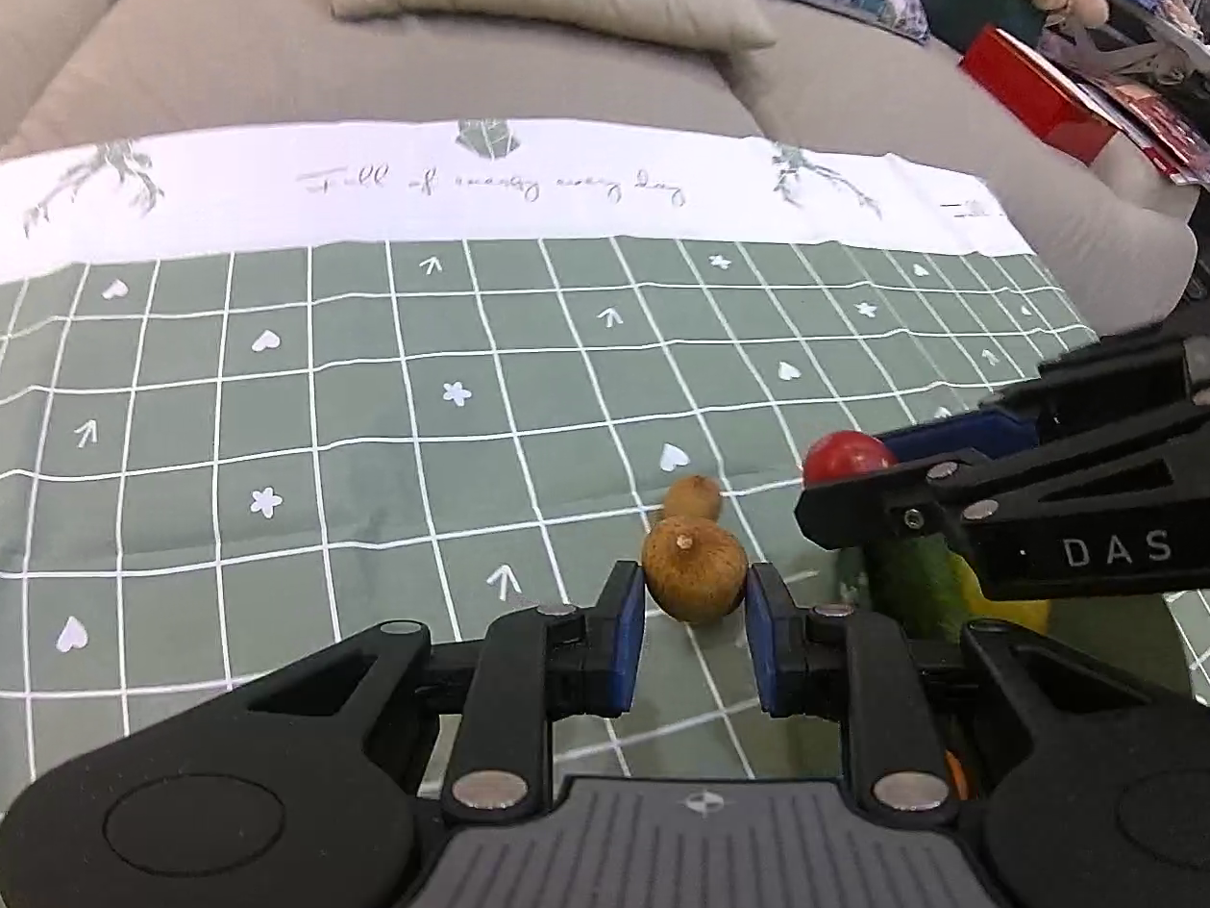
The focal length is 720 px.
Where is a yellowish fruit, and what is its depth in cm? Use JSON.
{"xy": [691, 560], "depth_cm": 15.0}
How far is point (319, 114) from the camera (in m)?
0.452
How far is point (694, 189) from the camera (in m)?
0.529
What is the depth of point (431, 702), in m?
0.091
